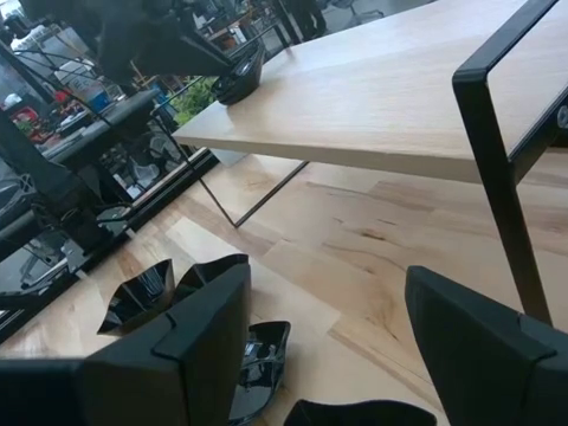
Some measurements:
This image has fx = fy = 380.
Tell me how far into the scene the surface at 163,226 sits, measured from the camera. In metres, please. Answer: 0.657
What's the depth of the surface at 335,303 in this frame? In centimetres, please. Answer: 31.9
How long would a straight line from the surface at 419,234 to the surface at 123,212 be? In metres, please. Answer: 0.585
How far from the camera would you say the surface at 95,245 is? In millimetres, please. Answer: 675
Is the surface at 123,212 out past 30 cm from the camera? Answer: Yes
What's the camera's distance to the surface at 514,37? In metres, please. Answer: 0.113
